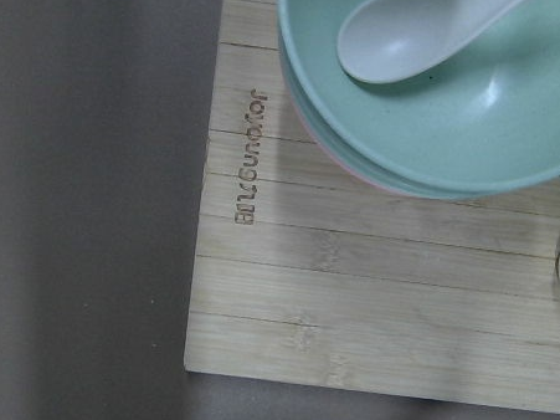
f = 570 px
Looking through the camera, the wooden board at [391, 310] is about 30.7 cm away.
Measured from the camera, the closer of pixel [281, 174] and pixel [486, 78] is pixel [486, 78].
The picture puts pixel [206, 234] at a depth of 30.6 cm.
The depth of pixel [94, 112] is 31.9 cm.
